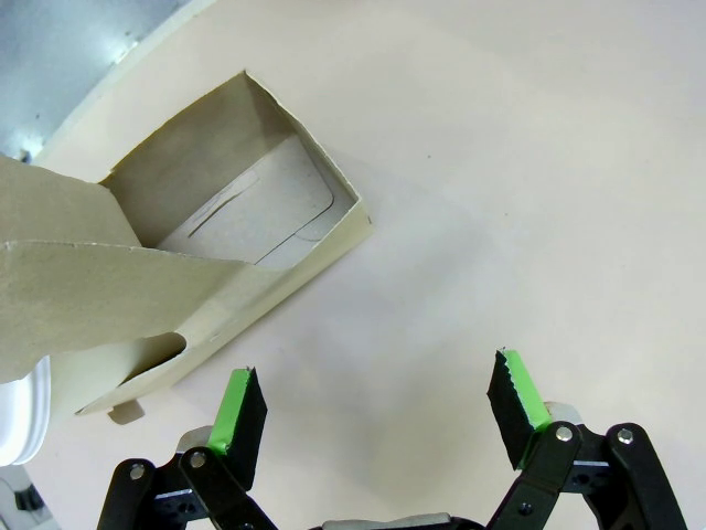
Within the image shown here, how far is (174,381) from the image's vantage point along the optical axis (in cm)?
24.3

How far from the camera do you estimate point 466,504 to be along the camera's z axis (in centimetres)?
22.0

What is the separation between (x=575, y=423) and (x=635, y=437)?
0.062 feet

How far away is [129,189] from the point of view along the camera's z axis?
185 millimetres

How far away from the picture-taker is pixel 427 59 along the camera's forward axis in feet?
0.791

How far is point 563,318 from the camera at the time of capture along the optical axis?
0.220 metres

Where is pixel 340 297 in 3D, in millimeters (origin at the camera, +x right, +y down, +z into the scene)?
(-7, 16, 240)

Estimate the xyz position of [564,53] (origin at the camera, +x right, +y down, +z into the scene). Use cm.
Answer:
(15.1, -15.5, 22.8)

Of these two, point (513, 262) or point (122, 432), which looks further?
point (122, 432)

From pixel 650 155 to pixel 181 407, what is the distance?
372mm

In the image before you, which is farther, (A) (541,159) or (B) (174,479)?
(A) (541,159)

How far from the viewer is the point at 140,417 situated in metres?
0.255

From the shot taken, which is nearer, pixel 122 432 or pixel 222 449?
pixel 222 449

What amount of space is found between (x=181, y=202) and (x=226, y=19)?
163 mm

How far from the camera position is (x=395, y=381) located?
0.232 m

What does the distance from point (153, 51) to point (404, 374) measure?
1.051 feet

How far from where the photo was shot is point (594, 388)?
0.214m
